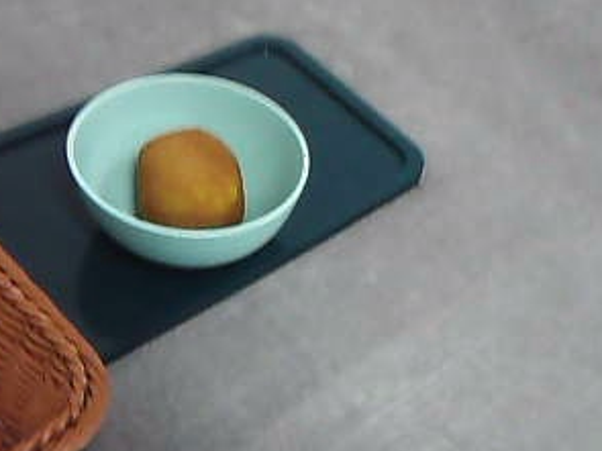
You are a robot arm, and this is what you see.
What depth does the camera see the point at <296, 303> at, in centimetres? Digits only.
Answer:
51.3
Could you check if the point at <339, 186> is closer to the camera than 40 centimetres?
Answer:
no
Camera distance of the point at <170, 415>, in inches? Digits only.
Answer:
18.0
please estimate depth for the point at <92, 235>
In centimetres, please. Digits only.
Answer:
52.6
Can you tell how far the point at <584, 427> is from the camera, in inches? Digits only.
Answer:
18.7
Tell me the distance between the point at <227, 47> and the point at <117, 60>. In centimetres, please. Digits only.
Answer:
7.1
